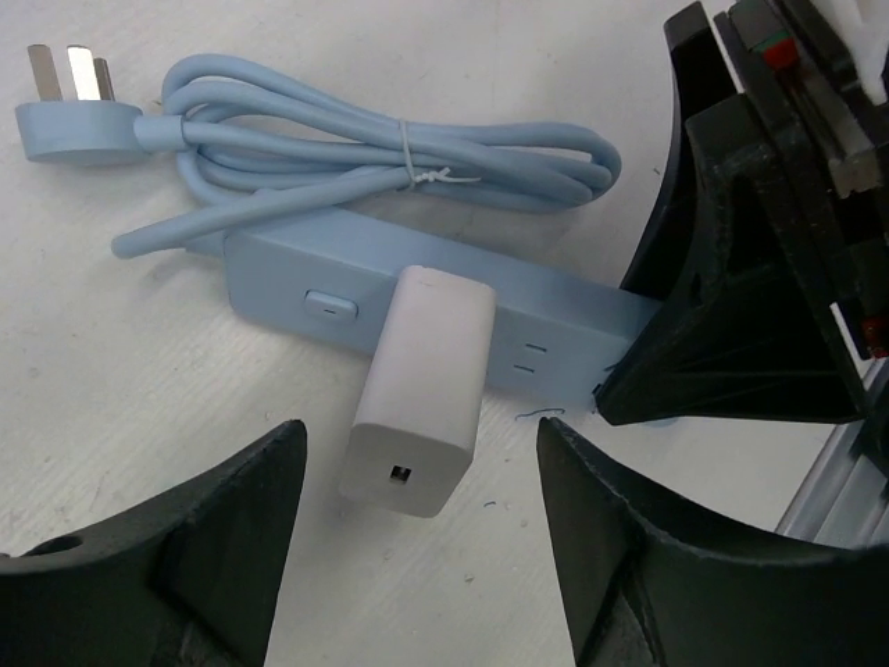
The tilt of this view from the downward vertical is 17 deg.
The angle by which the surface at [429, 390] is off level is 28 deg.
